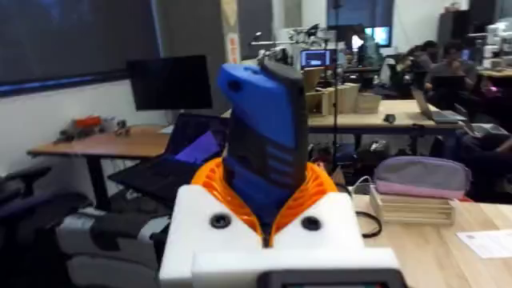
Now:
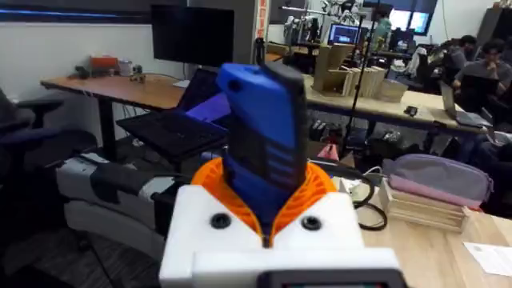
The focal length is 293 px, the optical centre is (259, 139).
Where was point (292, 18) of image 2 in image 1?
[263, 52]
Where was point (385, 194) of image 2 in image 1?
[375, 200]
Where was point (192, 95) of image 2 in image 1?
[178, 139]
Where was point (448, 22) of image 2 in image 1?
[408, 32]
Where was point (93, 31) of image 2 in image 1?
[73, 95]
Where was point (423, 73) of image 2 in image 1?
[396, 81]
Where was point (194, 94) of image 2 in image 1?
[179, 137]
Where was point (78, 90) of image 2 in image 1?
[64, 153]
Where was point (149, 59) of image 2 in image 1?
[131, 112]
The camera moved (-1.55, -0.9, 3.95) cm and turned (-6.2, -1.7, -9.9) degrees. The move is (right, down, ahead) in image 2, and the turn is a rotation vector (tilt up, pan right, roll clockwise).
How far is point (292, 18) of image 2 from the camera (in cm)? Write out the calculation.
In image 1: (263, 52)
Lens distortion: small
Corrected for the turn = (263, 52) rotated by (6.2, 1.7, 9.9) degrees = (290, 19)
Parallax in x = 290 - 292 = -2 px, too small to triangulate
Depth by eye: about 368.4 cm
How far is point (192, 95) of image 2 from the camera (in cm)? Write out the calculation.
In image 1: (178, 139)
Lens distortion: small
Corrected for the turn = (178, 139) rotated by (6.2, 1.7, 9.9) degrees = (191, 94)
Parallax in x = 191 - 192 = -1 px, too small to triangulate
Depth by eye: about 113.0 cm
